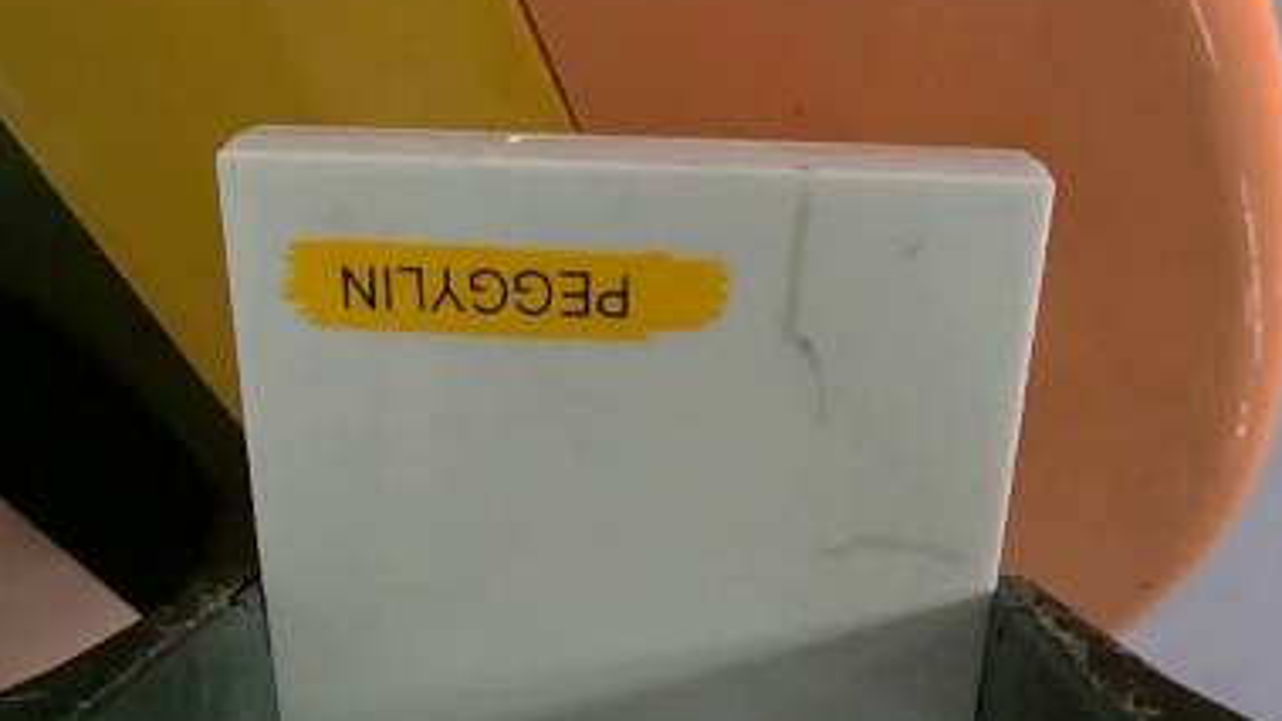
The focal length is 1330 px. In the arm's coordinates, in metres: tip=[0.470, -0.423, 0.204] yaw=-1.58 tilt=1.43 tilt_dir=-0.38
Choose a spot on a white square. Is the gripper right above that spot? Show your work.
White square: at (637, 424)
Spot straight below the gripper: (627, 602)
Offset right in the picture ~ -0.024 m
Offset up in the picture ~ 0.013 m
Picture right, in the arm's axes = (cos(yaw), sin(yaw)) = (cos(-1.58), sin(-1.58)) = (-0.009, -1.000)
Picture up, in the arm's axes = (-sin(yaw), cos(yaw)) = (1.000, -0.009)
Move = offset right * picture right + offset up * picture up = -0.024 * (-0.009, -1.000) + 0.013 * (1.000, -0.009) = (0.013, 0.024) m
Target = tip + move = (0.470, -0.423) + (0.013, 0.024) = (0.483, -0.399) m
Length of the move = sqrt(0.013**2 + 0.024**2) = 0.027 m
Lined up (within 0.02 m)? 0.027 >= 0.02, so no
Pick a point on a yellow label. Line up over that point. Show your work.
Yellow label: at (343, 286)
Spot straight below the gripper: (627, 602)
Offset right in the picture ~ -0.041 m
Offset up in the picture ~ 0.023 m
Picture right, in the arm's axes = (cos(yaw), sin(yaw)) = (cos(-1.58), sin(-1.58)) = (-0.009, -1.000)
Picture up, in the arm's axes = (-sin(yaw), cos(yaw)) = (1.000, -0.009)
Move = offset right * picture right + offset up * picture up = -0.041 * (-0.009, -1.000) + 0.023 * (1.000, -0.009) = (0.023, 0.041) m
Target = tip + move = (0.470, -0.423) + (0.023, 0.041) = (0.493, -0.382) m
Length of the move = sqrt(0.023**2 + 0.041**2) = 0.047 m
Already lined up (within 0.02 m)? 0.047 >= 0.02, so no
